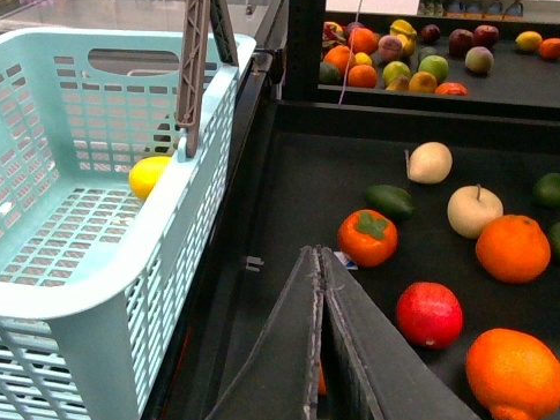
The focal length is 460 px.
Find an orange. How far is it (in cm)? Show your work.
Pixel: (519, 380)
Edges: (481, 404), (547, 347)
Apparent size = √((547 − 481)² + (404 − 347)²) = 87 px
Physical size ≈ 9.2 cm
Distance = focal length × physical size / apparent size = 460 × 9.2 / 87 = 48.6 cm
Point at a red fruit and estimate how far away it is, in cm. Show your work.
Pixel: (428, 309)
Edges: (396, 315), (462, 315)
Apparent size = 462 − 396 = 66 px
Physical size ≈ 7.6 cm
Distance = focal length × physical size / apparent size = 460 × 7.6 / 66 = 53.0 cm
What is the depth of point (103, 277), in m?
0.189
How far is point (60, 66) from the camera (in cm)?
51.2
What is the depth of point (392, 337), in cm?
7.2
